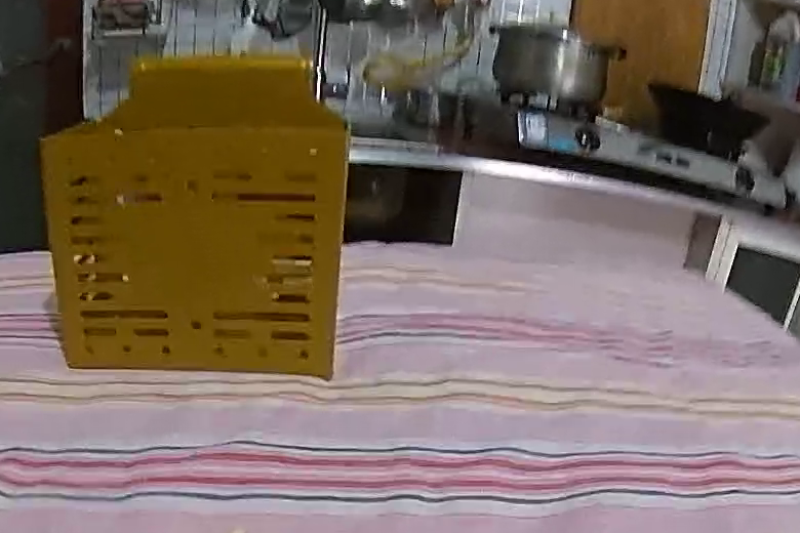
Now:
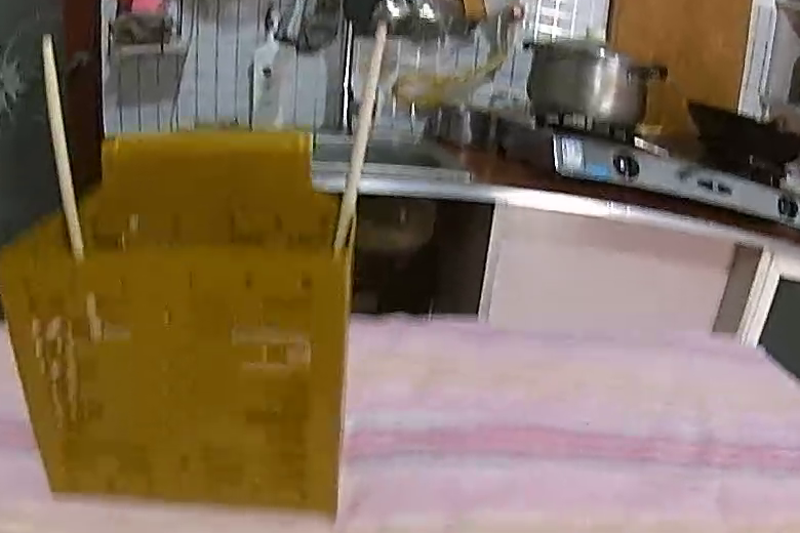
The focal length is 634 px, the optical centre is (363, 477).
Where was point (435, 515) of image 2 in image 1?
[422, 372]
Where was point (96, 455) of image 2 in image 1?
[117, 322]
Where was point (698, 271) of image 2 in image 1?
[659, 240]
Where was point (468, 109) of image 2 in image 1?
[436, 92]
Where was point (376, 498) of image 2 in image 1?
[368, 363]
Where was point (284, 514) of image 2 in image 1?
[286, 375]
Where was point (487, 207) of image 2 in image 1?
[455, 176]
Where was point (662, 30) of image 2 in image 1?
[623, 16]
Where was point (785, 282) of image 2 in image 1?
[743, 250]
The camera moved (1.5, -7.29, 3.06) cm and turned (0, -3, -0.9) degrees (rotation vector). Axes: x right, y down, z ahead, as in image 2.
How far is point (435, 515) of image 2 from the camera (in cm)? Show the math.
Match in image 1: (422, 372)
Lens distortion: small
With the camera's turn undone = (422, 372) rotated by (0, 3, 0.9) degrees = (457, 373)
Disparity in y = 373 − 515 = -142 px
Pixels from centre = 373 − 477 = -104 px
Depth = (focal length × move down − pixels from centre × move ahead) ÷ disparity = (634 × (-7.29) − (-104) × 3.06) ÷ (-142) = (-4621.86 − (-318.24)) ÷ (-142) = -4303.62 ÷ (-142) = 30.3 cm
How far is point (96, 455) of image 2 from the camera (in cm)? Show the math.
Match in image 1: (117, 322)
Lens distortion: too large to triangulate
Depth ≈ 28.6 cm
